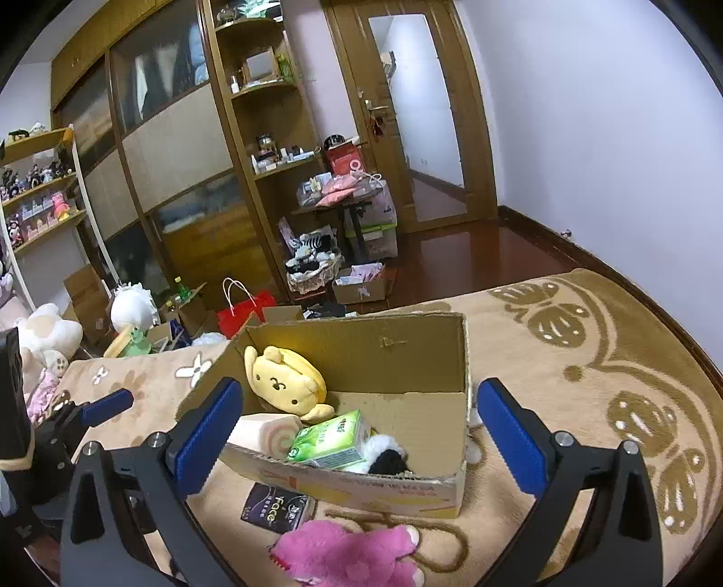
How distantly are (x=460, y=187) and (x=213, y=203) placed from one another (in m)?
1.625

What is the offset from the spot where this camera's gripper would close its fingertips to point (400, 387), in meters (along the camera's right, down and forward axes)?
(0.042, 0.059, 0.161)

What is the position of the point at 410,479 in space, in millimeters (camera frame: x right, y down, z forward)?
(26, 92, 120)

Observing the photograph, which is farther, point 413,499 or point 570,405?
point 570,405

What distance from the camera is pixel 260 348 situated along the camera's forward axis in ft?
1.015

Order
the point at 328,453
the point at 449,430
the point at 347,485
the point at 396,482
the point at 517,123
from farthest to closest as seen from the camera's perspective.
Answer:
the point at 517,123, the point at 449,430, the point at 328,453, the point at 347,485, the point at 396,482

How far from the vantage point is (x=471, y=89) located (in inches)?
54.06

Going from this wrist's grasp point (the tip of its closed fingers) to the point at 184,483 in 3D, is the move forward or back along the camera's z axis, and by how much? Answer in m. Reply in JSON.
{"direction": "back", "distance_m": 0.075}

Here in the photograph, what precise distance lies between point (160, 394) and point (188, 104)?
1.292 meters

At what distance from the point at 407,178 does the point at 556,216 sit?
99.0cm

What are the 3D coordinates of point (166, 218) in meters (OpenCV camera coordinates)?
(-1.095, -0.462, 1.249)

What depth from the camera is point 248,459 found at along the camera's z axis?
0.571 feet

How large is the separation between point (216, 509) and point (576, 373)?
0.421 metres

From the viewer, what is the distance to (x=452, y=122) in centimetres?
154.9

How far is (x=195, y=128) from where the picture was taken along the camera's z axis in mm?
959

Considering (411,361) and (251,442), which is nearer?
(251,442)

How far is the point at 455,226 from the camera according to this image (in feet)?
6.347

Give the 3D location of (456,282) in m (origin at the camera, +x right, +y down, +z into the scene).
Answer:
(0.469, -0.084, 1.315)

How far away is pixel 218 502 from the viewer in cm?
21.5

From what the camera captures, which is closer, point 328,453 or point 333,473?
point 333,473

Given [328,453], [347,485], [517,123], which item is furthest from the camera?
[517,123]

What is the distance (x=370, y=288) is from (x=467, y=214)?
3.705 ft

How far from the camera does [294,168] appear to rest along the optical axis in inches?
52.36

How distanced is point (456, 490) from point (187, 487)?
135 millimetres

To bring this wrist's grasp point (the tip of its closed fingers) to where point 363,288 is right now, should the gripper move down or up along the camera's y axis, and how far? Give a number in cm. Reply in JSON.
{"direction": "up", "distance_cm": 8.7}

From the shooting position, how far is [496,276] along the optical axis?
4.208ft

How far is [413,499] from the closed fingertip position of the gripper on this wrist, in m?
0.096
